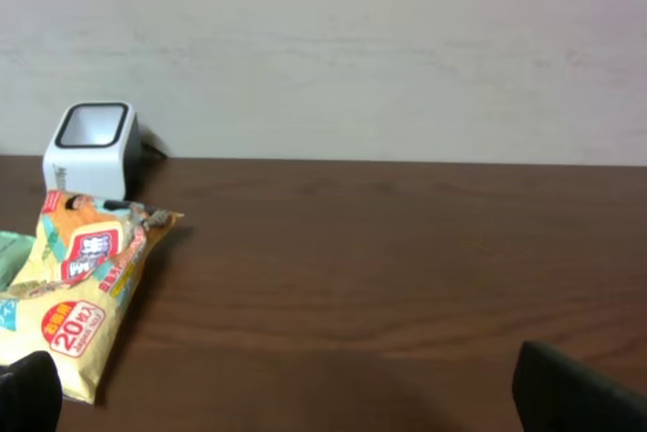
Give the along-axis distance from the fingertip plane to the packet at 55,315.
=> It's 166 mm.
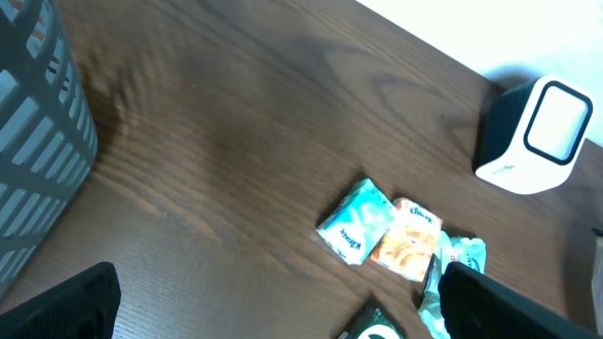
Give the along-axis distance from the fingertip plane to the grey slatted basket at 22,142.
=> It's 82 mm.
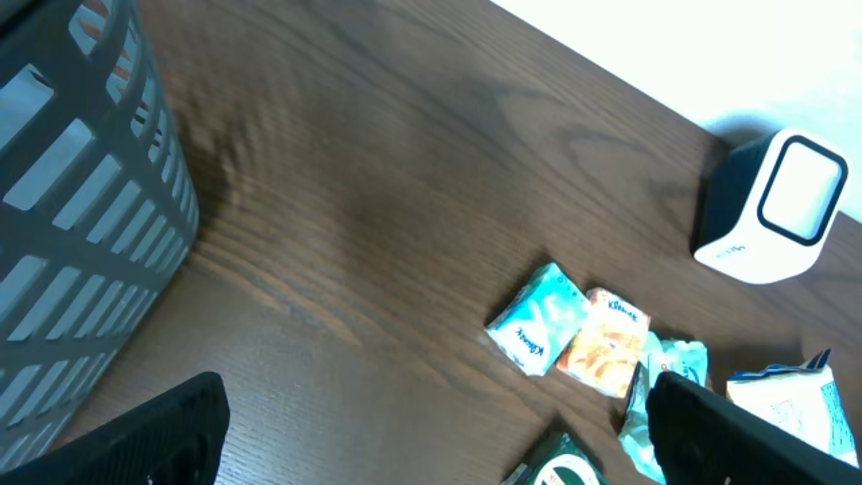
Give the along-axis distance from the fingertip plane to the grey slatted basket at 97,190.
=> It's 77 mm.
